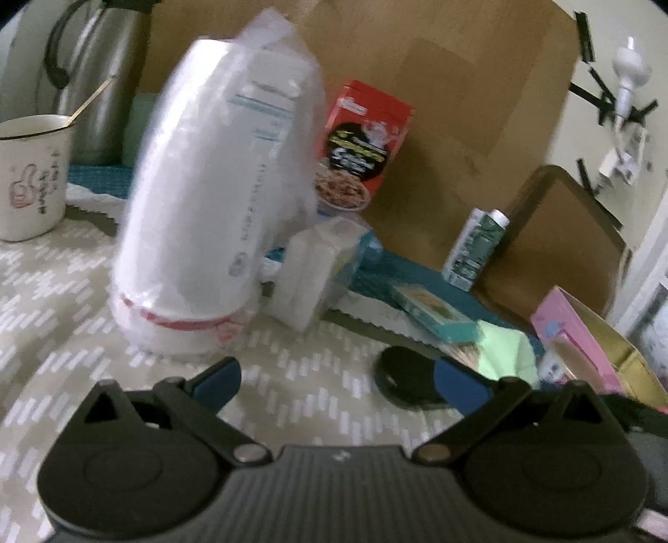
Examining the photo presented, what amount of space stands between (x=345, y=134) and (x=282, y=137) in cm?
21.0

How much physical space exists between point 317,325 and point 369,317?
0.182 feet

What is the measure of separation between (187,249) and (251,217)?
0.034m

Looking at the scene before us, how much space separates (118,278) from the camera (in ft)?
0.425

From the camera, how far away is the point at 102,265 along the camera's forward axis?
0.540ft

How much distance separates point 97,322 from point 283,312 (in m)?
0.121

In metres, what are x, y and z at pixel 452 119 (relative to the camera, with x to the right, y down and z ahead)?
(0.163, -0.245, 0.391)

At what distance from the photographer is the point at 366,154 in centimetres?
31.9

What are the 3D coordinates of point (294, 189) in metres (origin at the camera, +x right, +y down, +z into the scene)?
(-0.027, -0.055, 0.169)

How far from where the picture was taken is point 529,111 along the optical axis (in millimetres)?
368

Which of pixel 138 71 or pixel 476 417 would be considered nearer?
pixel 476 417

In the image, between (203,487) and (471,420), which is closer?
(203,487)

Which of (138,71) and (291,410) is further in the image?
(138,71)

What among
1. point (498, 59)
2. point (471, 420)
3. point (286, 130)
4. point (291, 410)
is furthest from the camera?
point (498, 59)

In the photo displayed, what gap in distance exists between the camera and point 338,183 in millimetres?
334

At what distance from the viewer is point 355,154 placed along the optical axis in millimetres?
318

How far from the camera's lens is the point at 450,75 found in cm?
35.5

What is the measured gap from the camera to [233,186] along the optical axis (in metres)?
0.121

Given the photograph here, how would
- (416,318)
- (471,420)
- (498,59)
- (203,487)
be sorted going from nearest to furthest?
1. (203,487)
2. (471,420)
3. (416,318)
4. (498,59)

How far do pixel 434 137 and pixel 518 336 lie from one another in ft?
1.042

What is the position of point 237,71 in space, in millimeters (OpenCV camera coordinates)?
(-40, -82, 93)

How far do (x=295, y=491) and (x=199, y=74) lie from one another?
0.137m

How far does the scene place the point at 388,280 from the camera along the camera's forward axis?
0.340 metres
